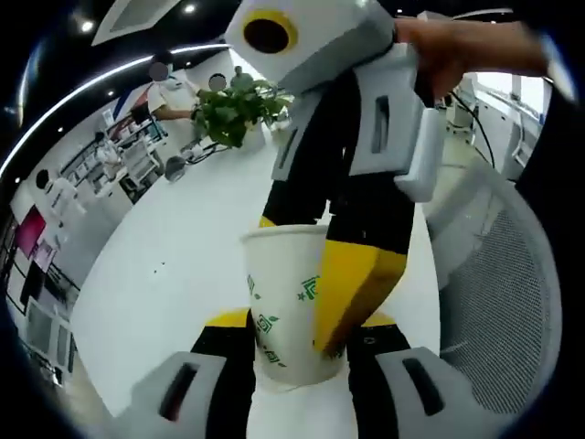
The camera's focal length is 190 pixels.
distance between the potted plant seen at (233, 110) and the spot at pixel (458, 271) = 787 mm.
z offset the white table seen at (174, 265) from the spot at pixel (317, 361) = 320 mm.
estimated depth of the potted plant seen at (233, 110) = 572 mm.
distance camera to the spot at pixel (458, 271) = 277 mm.
